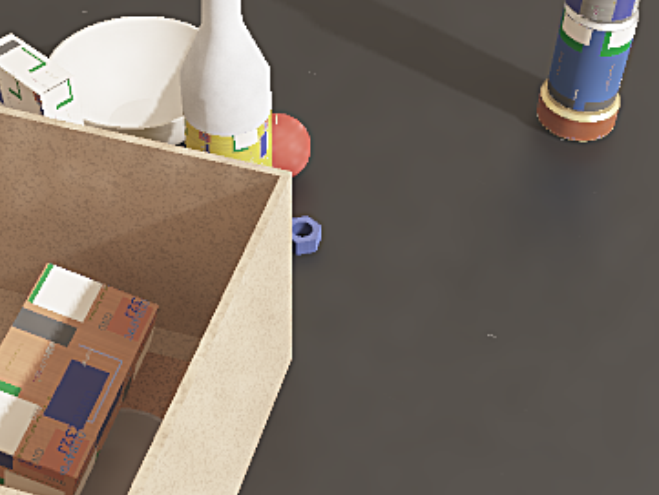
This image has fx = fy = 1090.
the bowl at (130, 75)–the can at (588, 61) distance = 0.48 metres.
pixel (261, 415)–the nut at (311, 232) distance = 0.22 metres.
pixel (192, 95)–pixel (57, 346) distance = 0.23 metres.
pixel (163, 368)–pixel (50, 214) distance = 0.16 metres.
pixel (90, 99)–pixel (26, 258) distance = 0.27 metres.
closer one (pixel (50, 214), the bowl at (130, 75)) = Pixel (50, 214).
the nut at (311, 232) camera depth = 1.04 metres.
